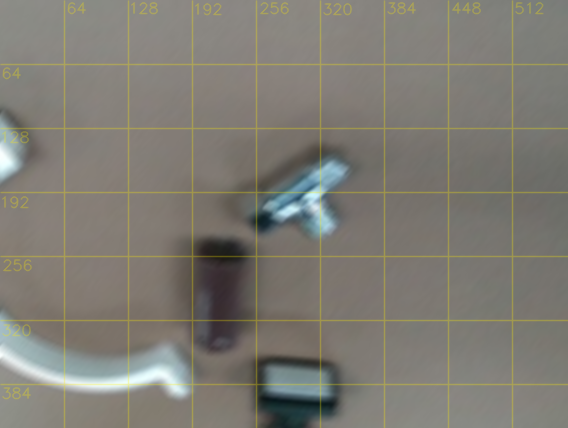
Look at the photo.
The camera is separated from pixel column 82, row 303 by 45.0 centimeters.
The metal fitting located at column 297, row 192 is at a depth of 40.3 centimeters.
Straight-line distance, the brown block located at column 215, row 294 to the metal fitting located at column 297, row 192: 7.5 centimeters.
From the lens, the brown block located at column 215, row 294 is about 42.2 centimeters away.
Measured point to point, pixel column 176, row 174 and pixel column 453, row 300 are 18.1 centimeters apart.
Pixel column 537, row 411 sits 49.9 centimeters from the camera.
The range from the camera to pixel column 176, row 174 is 41.4 centimeters.
